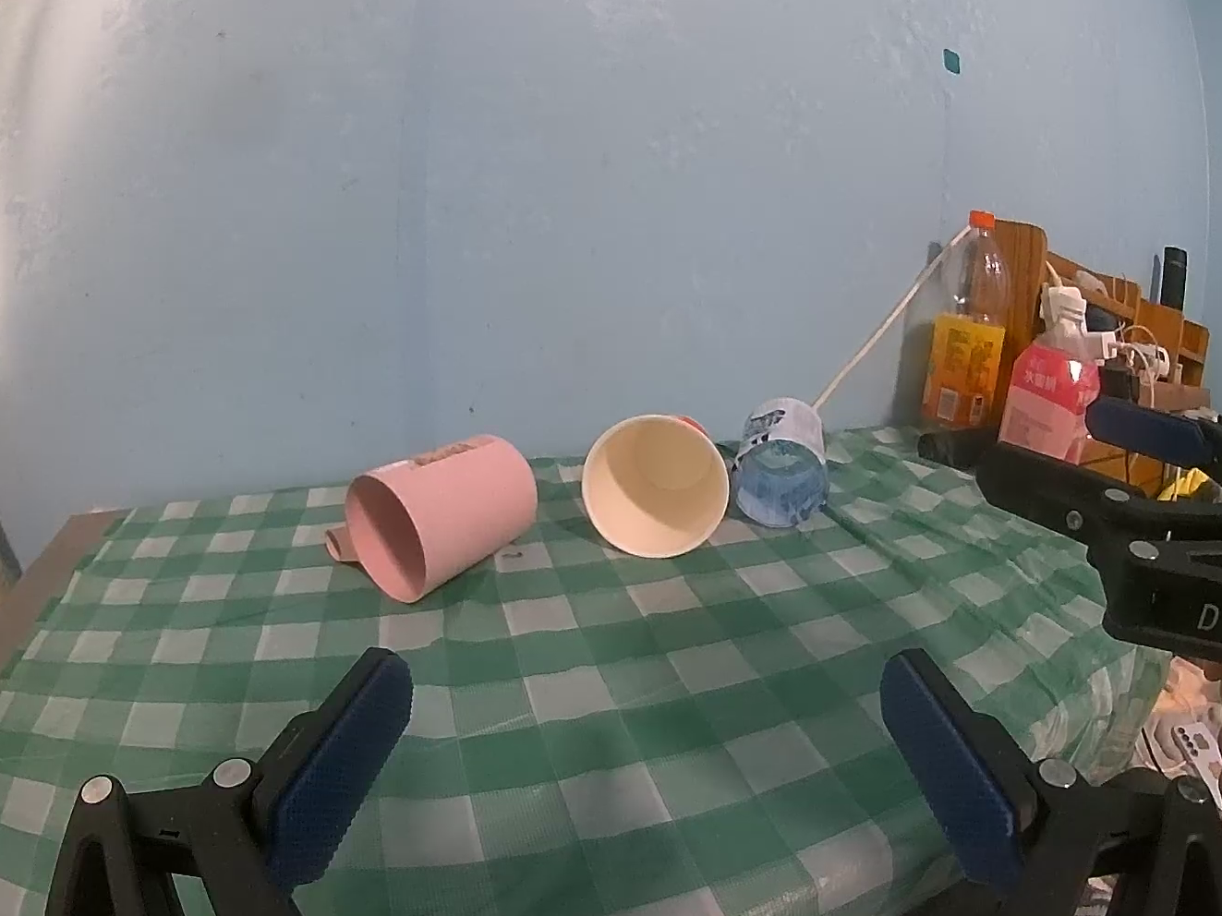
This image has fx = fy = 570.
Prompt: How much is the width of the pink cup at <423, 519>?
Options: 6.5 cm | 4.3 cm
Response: 6.5 cm

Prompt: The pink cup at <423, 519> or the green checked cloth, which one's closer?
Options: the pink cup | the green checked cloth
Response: the green checked cloth

